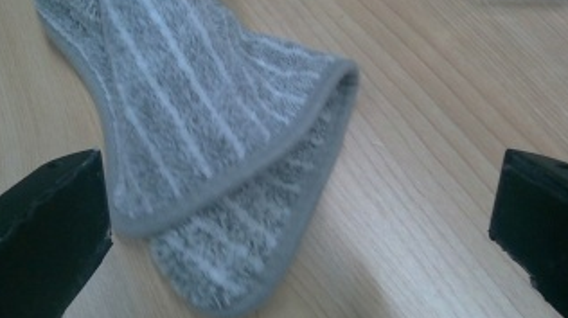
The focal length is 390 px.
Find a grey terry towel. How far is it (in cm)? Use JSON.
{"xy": [223, 101], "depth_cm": 14.8}
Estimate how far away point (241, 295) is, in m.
0.138
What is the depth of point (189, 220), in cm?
14.2
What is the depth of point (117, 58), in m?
0.153
